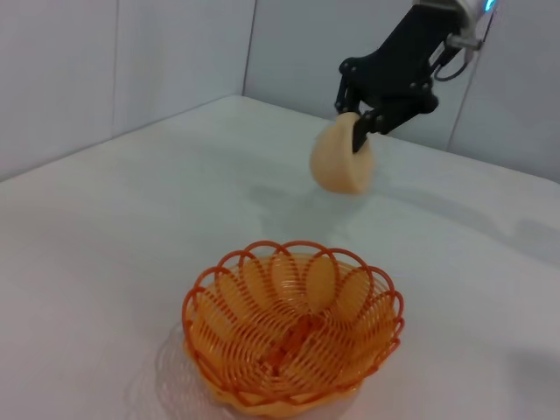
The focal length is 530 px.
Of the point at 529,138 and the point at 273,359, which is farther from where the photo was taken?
the point at 529,138

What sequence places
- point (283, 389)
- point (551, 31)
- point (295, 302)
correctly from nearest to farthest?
1. point (283, 389)
2. point (295, 302)
3. point (551, 31)

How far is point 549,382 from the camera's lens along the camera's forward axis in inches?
16.24

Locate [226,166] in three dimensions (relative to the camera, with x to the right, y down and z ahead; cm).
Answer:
(-6.0, -5.7, 66.1)

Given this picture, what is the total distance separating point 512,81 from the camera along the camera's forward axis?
83.0cm

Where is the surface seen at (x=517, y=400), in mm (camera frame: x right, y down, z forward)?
(175, 135, 387)

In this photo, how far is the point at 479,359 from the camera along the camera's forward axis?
0.421 metres

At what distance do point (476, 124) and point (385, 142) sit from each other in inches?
5.78

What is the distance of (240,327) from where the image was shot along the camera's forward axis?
37.6 centimetres

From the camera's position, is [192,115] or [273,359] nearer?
[273,359]

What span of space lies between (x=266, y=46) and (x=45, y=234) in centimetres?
58.2

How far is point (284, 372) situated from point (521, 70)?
679 millimetres

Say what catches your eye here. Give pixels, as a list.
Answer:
- pastry [340, 163]

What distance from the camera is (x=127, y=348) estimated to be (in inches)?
14.05

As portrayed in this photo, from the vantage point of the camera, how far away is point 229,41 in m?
0.847

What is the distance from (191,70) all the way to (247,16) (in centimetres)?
16.8

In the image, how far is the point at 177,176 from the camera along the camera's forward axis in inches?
23.93

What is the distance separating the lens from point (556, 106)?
0.824 metres
